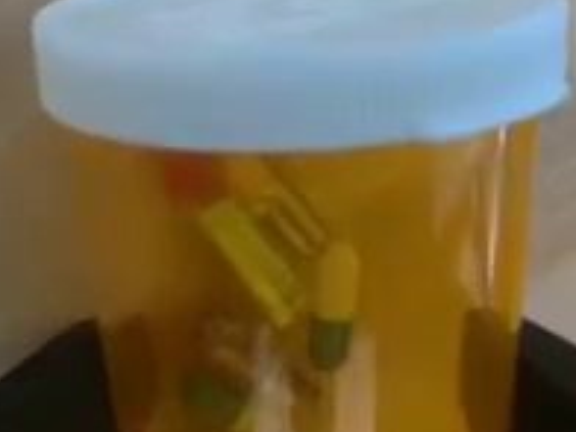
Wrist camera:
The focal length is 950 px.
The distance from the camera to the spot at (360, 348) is 0.082 m.
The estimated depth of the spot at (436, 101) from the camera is 0.074 m.
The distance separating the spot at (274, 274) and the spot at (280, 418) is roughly 0.013 m.
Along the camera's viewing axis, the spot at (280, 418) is 0.083 m out.
